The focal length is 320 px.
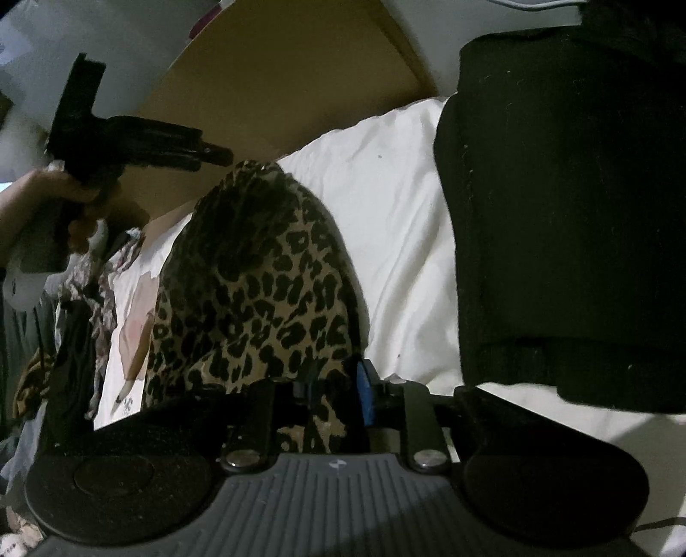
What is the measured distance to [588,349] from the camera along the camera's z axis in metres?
0.115

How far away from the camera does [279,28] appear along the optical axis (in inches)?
9.39

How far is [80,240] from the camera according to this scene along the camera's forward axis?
212 millimetres

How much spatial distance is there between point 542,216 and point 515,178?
3.2 cm

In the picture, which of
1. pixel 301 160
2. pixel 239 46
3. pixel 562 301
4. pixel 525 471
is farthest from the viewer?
pixel 301 160

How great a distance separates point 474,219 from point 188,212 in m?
0.586

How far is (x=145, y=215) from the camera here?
2.405ft

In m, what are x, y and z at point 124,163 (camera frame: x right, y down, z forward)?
(-0.186, -0.109, 0.215)

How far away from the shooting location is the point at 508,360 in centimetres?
14.8

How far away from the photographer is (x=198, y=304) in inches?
11.44

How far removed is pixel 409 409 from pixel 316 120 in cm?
38.2

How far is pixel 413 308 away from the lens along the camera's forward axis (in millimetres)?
197

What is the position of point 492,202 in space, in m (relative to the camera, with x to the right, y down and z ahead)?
(0.092, -0.052, 0.171)

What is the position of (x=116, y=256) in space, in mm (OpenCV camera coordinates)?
(-554, -80, 652)

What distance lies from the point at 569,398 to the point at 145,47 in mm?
694

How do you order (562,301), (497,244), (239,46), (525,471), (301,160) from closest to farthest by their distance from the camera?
(525,471)
(562,301)
(497,244)
(239,46)
(301,160)

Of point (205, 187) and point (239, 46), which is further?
point (205, 187)

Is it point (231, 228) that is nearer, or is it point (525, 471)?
point (525, 471)

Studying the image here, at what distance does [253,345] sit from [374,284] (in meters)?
0.107

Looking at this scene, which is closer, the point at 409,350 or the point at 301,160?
the point at 409,350

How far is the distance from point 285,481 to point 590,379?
14.4cm

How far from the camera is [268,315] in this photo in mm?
252

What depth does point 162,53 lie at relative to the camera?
1.240 feet
